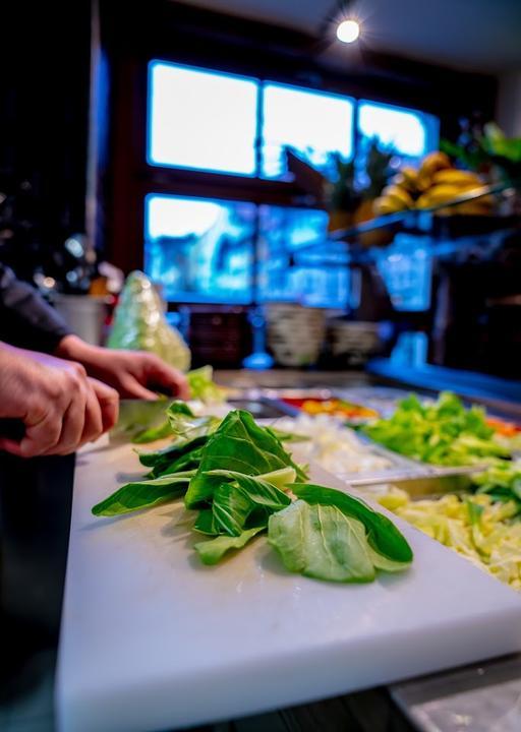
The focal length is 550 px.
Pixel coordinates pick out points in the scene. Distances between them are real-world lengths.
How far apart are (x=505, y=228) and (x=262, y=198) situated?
6.57 feet

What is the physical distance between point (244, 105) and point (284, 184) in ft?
1.86

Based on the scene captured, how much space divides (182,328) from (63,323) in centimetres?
144

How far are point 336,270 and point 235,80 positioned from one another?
1.38 meters

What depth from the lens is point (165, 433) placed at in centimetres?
114

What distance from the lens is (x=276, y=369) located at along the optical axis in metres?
2.80

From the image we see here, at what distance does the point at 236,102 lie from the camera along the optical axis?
357 centimetres

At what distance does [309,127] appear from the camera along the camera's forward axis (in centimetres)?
377

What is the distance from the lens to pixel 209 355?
9.04 feet

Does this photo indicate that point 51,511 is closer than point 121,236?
Yes

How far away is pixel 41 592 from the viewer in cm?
161

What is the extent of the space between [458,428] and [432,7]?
2810 mm

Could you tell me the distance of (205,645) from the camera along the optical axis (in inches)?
18.3

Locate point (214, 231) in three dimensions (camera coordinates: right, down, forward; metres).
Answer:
(-0.30, -0.87, 3.57)

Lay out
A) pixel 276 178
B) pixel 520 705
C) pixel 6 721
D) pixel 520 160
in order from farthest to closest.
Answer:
1. pixel 276 178
2. pixel 520 160
3. pixel 6 721
4. pixel 520 705

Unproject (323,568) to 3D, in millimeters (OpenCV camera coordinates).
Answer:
(63, 203, 553)

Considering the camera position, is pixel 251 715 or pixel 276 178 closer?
pixel 251 715

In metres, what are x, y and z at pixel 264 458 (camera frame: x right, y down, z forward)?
(0.00, 0.12, 0.74)

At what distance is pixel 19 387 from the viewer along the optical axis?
75cm

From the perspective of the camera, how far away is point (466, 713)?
432 mm

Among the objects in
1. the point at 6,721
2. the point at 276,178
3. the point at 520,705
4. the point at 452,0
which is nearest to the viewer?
the point at 520,705

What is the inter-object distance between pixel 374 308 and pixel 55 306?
159 cm
